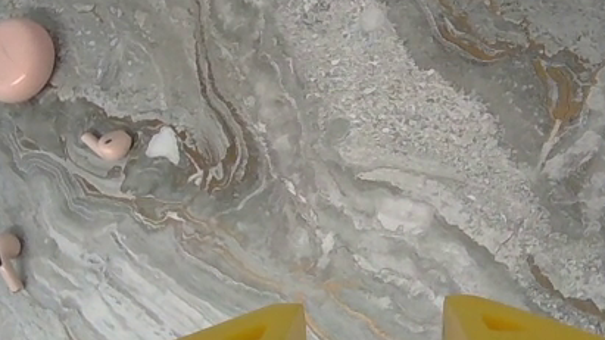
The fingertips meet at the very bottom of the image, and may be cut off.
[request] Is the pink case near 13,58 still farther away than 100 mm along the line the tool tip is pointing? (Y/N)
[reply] Y
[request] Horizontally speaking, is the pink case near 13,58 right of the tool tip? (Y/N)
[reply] N
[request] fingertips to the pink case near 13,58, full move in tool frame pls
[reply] left 198 mm; down 39 mm; forward 233 mm
